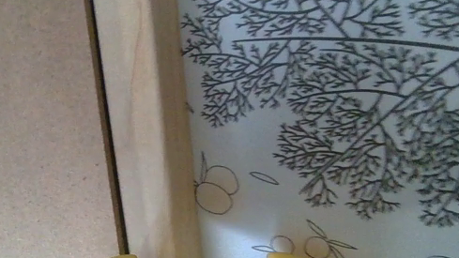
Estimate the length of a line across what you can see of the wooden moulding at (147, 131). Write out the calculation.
Physical size ≈ 2.3 cm
Edges: (111, 135), (188, 127)
Apparent size = √((188 - 111)² + (135 - 127)²) = 77 px
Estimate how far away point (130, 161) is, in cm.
10.4
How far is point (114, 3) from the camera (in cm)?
9.6
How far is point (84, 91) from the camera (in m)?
0.108
